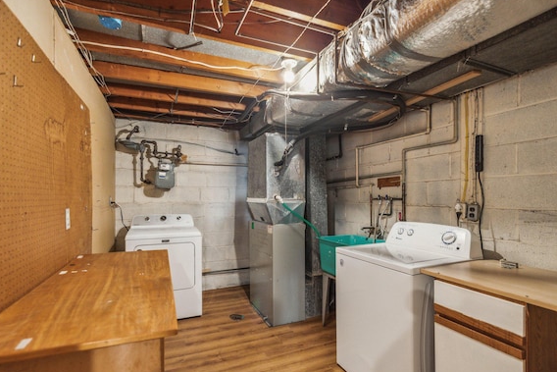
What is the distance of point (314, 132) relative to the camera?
9.29 ft

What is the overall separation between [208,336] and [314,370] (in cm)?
103

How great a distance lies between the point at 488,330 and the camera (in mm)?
1238

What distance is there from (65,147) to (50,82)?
330 millimetres

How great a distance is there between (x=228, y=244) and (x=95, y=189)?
6.66 ft

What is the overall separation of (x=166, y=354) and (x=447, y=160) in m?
2.72

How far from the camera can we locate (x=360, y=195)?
118 inches

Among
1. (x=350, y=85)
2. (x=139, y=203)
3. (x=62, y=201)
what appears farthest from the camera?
(x=139, y=203)

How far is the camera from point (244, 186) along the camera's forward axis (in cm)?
398

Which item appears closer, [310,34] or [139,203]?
[310,34]

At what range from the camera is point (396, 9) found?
1.17 meters

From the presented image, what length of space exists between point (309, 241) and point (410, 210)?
1.08 m

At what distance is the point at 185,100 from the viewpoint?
2.81 meters

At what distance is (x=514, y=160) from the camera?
1747 mm

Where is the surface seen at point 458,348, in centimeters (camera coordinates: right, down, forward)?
(88, 79, 136)

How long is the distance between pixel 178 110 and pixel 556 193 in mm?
3303

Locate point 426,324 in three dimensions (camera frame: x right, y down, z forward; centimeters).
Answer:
(82, 77, 155)

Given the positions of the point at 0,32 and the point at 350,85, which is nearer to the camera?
the point at 0,32

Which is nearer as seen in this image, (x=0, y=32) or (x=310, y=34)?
(x=0, y=32)

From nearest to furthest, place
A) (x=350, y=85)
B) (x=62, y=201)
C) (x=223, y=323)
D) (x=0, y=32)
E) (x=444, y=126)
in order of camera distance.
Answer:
(x=0, y=32) → (x=62, y=201) → (x=350, y=85) → (x=444, y=126) → (x=223, y=323)

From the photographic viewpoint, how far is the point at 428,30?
1.13m

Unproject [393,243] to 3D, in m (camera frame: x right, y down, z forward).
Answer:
(0.91, 0.46, 2.21)

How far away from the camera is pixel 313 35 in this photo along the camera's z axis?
5.79ft
